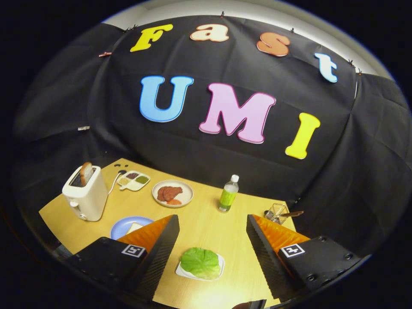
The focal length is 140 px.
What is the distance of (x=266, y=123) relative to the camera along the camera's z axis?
2.213ft

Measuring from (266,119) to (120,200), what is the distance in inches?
33.64

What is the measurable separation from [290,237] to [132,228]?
503 mm

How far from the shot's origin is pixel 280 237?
81 millimetres

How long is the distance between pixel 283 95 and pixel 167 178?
84.5 cm

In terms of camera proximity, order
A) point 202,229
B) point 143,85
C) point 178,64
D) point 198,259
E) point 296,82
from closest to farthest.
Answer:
point 198,259
point 202,229
point 296,82
point 178,64
point 143,85

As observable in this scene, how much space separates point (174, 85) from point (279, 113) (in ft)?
1.955

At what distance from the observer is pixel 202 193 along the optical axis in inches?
28.04

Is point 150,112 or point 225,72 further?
point 150,112

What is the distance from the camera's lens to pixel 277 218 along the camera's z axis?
507 mm

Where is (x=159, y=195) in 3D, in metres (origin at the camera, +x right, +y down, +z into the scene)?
(-0.225, 0.220, 0.619)

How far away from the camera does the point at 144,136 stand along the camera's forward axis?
0.839m

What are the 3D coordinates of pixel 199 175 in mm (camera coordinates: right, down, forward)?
(-42, 149, 856)

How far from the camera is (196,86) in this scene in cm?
66.7

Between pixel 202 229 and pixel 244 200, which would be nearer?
pixel 202 229

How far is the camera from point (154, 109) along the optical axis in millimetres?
756

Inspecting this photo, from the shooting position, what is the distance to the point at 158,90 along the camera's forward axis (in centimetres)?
71.1
